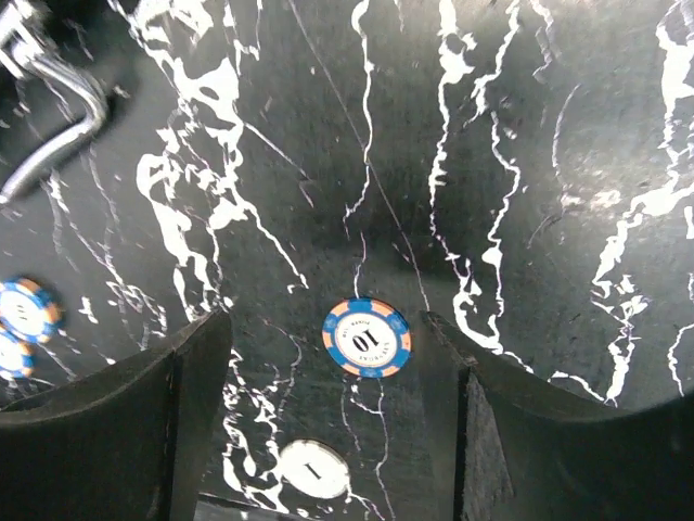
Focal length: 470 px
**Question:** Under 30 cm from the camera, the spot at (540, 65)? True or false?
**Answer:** true

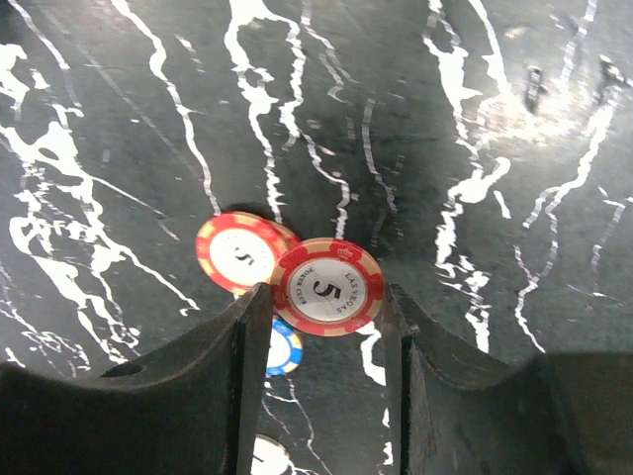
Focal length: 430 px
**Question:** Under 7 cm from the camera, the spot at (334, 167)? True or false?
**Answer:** false

